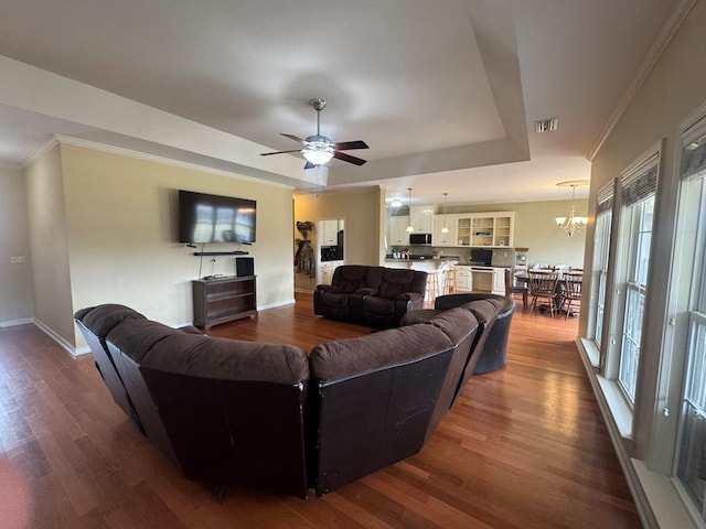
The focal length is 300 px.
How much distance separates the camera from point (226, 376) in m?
1.30

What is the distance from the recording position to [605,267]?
11.1 ft

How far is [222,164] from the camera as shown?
183 inches

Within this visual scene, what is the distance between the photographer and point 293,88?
3.00m

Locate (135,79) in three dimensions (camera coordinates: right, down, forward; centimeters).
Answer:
(-211, -179, 288)

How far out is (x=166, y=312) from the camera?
4.57m

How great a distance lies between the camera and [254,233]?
18.2 feet

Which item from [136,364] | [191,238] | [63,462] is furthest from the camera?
[191,238]

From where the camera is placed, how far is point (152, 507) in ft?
5.24

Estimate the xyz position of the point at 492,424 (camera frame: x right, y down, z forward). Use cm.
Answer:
(109, 126, 233)

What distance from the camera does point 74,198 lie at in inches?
142

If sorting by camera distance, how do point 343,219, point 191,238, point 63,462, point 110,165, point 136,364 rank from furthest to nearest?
point 343,219, point 191,238, point 110,165, point 63,462, point 136,364

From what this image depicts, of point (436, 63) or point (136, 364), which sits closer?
point (136, 364)

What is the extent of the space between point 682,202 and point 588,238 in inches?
113

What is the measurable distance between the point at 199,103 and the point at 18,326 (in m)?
4.82

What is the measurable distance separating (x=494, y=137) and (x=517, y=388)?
3399mm

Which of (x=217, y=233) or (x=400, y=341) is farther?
(x=217, y=233)

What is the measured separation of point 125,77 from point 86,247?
2.14 m

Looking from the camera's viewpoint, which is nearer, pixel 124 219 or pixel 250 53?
pixel 250 53

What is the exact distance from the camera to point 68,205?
3.56 metres

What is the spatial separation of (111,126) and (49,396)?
9.05 feet

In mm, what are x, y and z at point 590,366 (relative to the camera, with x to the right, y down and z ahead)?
(2509, 1077, 3143)

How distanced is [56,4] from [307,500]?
11.4 ft
